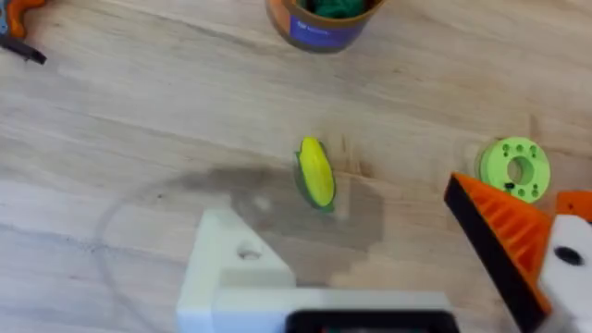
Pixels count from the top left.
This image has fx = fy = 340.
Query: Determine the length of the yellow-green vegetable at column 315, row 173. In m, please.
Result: About 0.091 meters.
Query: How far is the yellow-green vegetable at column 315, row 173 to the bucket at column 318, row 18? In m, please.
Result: About 0.164 meters.
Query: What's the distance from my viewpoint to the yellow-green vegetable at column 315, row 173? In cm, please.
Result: About 39.1 centimeters.
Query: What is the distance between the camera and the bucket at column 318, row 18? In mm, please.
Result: About 338 millimeters.
